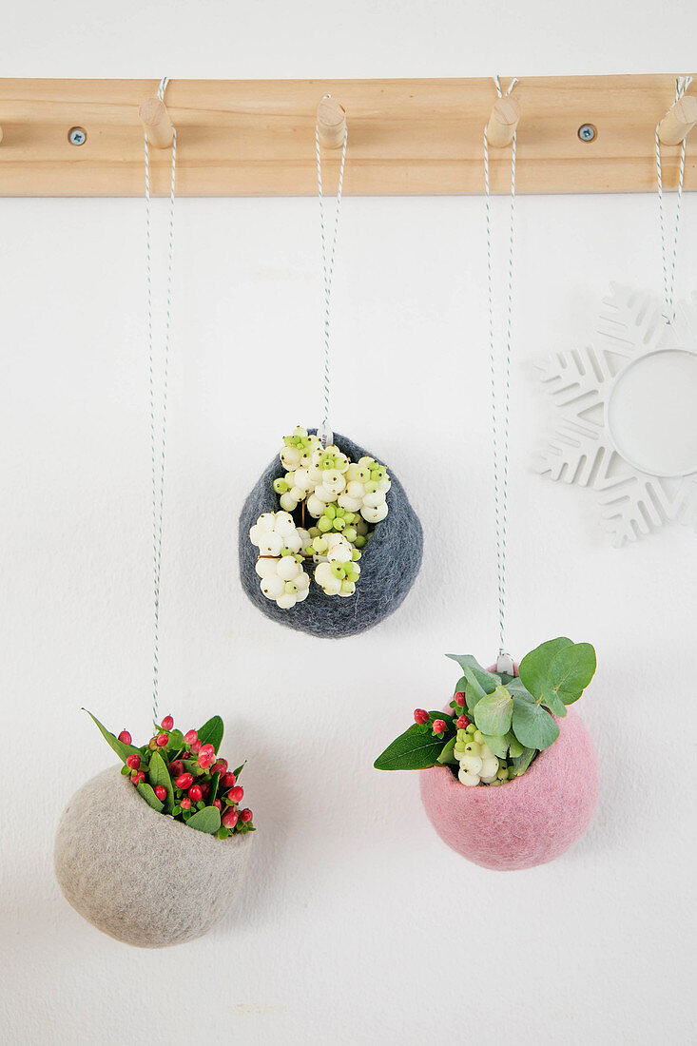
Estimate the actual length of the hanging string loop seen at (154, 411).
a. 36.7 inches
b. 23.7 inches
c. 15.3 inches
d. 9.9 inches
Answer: c. 15.3 inches
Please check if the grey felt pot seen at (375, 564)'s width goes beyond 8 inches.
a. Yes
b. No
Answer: b. No
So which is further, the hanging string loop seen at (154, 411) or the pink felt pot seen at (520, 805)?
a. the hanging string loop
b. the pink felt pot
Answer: a. the hanging string loop
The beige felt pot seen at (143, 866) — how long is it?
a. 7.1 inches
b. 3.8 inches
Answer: b. 3.8 inches
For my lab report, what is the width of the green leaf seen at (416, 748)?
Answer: 0.9 inches
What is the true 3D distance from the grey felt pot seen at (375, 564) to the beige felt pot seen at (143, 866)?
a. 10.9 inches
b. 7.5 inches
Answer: b. 7.5 inches
